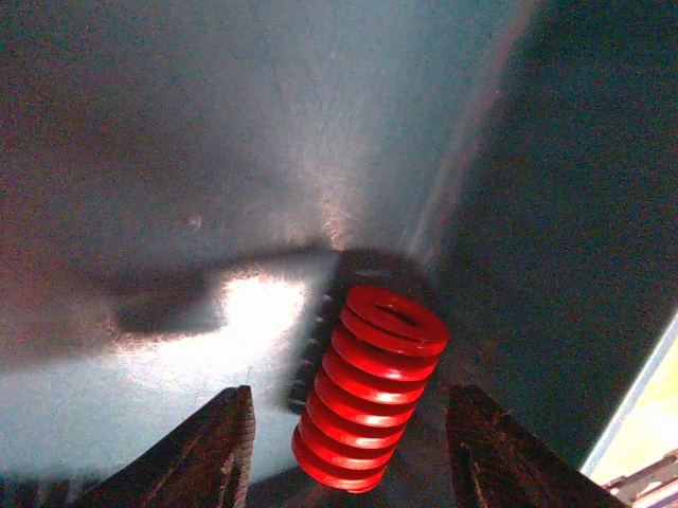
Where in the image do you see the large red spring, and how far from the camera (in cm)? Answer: x=371, y=389, 10.3 centimetres
